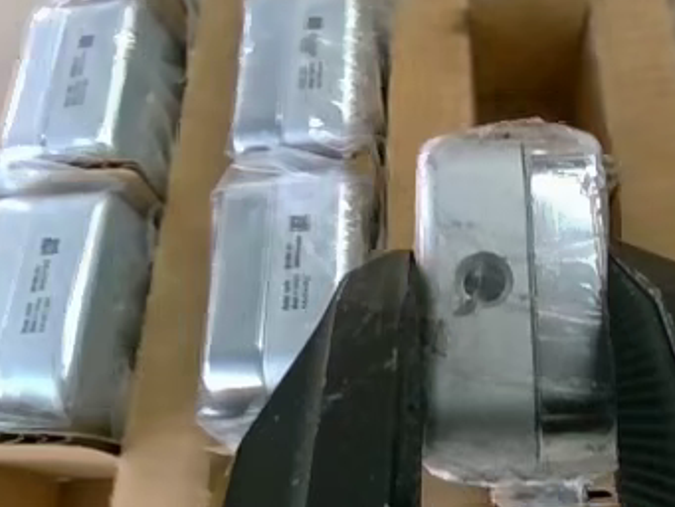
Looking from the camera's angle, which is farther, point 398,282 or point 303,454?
point 398,282

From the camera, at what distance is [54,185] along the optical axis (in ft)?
0.491

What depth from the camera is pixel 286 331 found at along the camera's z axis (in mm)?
126

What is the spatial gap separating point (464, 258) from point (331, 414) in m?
0.030

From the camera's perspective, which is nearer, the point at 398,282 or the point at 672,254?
the point at 398,282

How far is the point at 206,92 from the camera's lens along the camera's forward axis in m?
0.165

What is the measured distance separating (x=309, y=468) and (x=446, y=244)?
0.036m

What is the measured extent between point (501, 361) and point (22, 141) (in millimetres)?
108

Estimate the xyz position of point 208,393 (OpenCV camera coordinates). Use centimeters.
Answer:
(-2.0, 2.2, 12.7)

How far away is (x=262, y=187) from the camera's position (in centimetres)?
14.1

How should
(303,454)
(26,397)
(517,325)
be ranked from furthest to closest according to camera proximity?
1. (26,397)
2. (517,325)
3. (303,454)

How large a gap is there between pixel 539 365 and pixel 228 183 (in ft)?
0.251

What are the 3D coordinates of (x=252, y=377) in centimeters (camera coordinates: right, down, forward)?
(-1.3, 1.9, 12.4)

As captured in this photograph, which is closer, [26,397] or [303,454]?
[303,454]

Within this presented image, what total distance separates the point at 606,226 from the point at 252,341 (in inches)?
2.37

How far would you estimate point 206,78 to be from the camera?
16.7 cm

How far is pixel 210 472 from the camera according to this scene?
5.21 inches

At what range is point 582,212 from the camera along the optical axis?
9.0 cm

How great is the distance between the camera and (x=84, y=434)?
0.443 ft

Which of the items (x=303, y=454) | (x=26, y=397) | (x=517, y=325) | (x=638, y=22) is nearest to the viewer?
(x=303, y=454)

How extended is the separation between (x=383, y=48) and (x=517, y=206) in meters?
0.082

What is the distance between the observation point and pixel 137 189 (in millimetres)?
152

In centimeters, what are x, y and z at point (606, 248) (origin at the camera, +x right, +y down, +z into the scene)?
(3.2, -0.1, 8.9)
